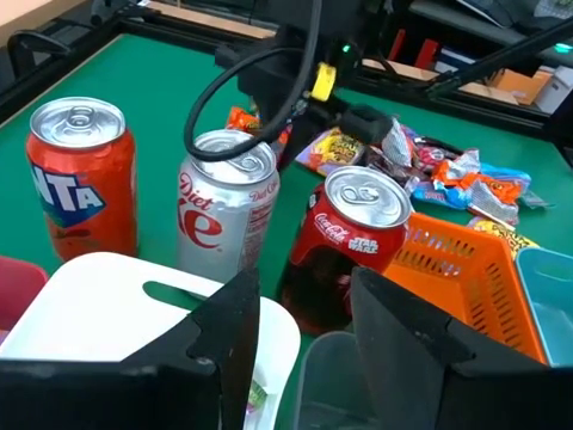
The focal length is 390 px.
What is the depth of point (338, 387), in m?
0.246
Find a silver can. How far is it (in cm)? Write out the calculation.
Location: (227, 189)
Opposite edges: (177, 211), (271, 213)
Size in pixels = sqrt((271 - 177)**2 + (213 - 211)**2) = 94 px
Physical size ~ 5.9 cm
Depth = focal length * physical size / size in pixels = 390 * 5.9 / 94 = 24.5 cm
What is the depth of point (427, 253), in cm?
35.1
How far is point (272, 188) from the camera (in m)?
0.238
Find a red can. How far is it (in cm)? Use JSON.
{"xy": [81, 149], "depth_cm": 22.2}
